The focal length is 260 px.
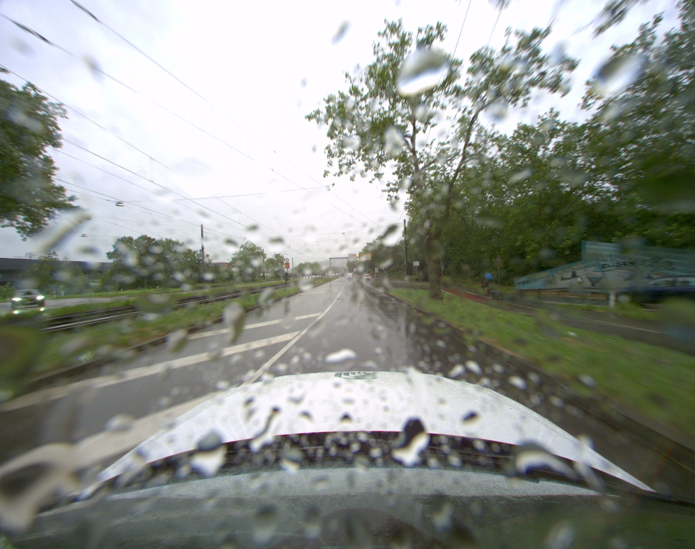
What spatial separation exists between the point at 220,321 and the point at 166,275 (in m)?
61.3

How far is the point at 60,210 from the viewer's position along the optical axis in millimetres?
19996

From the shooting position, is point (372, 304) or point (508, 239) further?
point (372, 304)

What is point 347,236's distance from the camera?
7370 cm

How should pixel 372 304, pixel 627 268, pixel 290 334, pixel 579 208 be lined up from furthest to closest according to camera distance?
pixel 372 304
pixel 579 208
pixel 627 268
pixel 290 334

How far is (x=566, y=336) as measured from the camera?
19.6 feet

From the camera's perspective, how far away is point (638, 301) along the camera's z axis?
34.0ft

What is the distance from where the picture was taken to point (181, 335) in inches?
262

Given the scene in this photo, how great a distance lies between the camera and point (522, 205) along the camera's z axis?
20917 millimetres

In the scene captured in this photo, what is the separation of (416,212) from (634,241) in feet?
47.2

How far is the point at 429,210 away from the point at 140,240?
214ft

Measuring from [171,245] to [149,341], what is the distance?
6937 cm

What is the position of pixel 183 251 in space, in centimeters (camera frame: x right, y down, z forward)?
(-4022, -508, 6193)

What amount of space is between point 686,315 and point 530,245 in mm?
13205

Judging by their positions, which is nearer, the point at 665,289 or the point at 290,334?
the point at 290,334

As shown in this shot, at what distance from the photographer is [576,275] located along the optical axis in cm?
1873

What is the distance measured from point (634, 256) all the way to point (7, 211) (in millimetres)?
42295

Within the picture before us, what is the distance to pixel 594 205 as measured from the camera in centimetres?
1899

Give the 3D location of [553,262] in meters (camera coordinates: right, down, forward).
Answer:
(18.29, -0.98, 23.66)

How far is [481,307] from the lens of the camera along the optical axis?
35.1 ft

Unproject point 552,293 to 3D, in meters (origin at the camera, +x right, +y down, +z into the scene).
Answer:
(15.20, 1.51, 19.75)

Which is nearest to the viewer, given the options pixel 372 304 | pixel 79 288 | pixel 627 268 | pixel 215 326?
pixel 215 326

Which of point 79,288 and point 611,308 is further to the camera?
point 79,288
